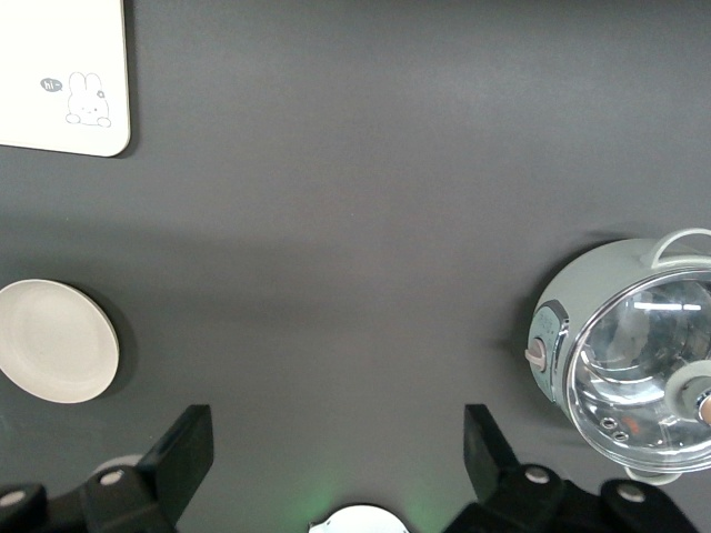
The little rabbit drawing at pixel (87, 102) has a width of 49 millimeters.
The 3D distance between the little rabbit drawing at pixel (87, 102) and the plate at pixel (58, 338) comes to 349 millimeters.
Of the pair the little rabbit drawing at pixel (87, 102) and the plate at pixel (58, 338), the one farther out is the plate.
